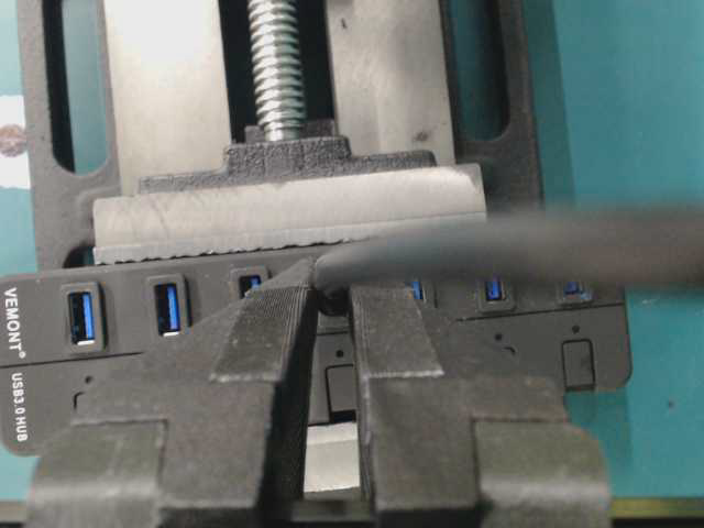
What's the distance from my viewpoint to the spot at pixel (689,65)? Round it.
24 cm

What's the length of the vector from the spot at pixel (322,347) to the spot at pixel (375,34)? Round it.
9 cm

What is the direct line distance between the spot at pixel (144,240) and the spot at pixel (580,77)? Round it.
16 cm

Depth-wise, how much farther is the spot at pixel (580,77) than the spot at pixel (322,347)? Round it.
6 cm

depth of the spot at pixel (144,240)
Round it.
18 cm

60 cm: is the spot at pixel (539,142) farther than that from the camera? Answer yes or no.
no

Length of the straight line joining the spot at pixel (326,69) and the spot at pixel (689,65)? Round it.
12 cm

